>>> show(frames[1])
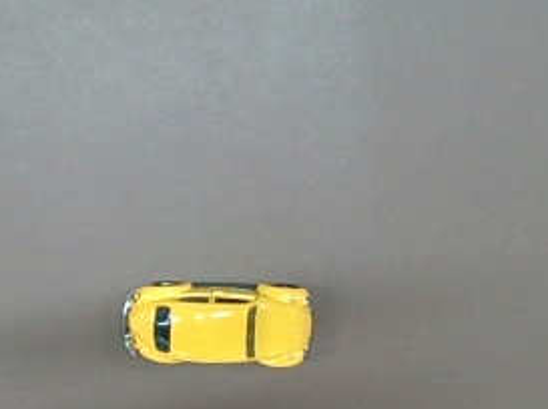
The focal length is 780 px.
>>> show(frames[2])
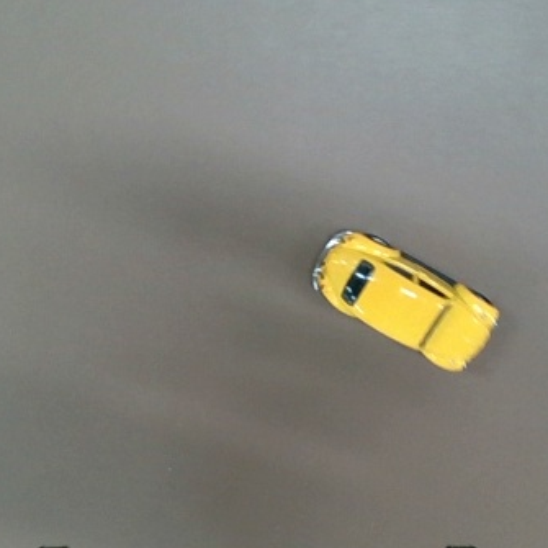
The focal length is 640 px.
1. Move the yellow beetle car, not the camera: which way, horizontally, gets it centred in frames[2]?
Left
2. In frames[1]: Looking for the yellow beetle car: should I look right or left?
Left
